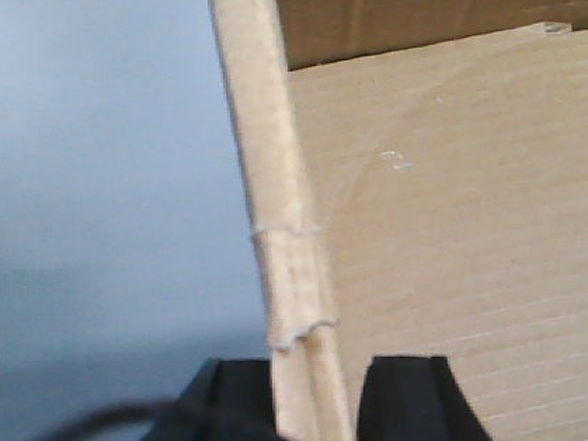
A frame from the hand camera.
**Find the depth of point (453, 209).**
around 30.7cm

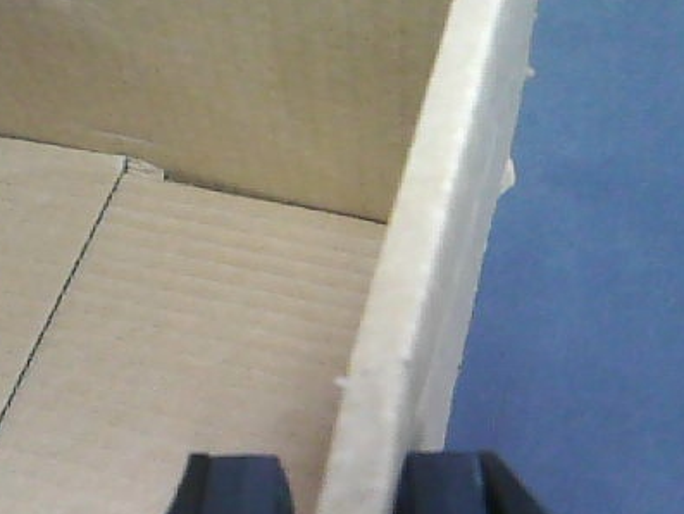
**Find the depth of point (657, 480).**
around 46.1cm

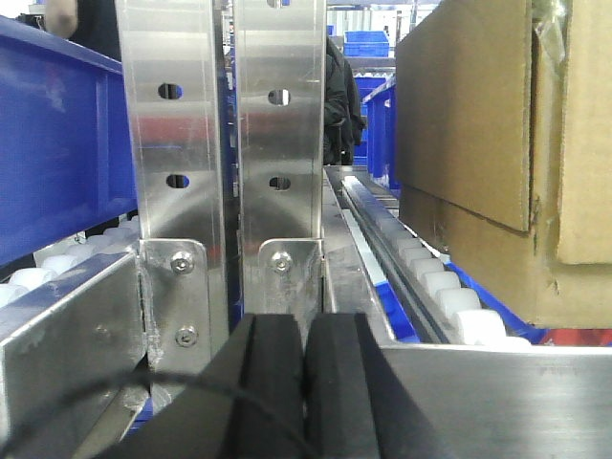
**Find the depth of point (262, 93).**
around 25.8cm

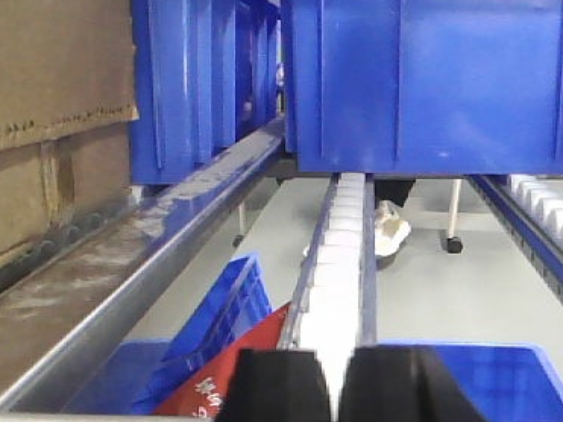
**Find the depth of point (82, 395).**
around 26.5cm

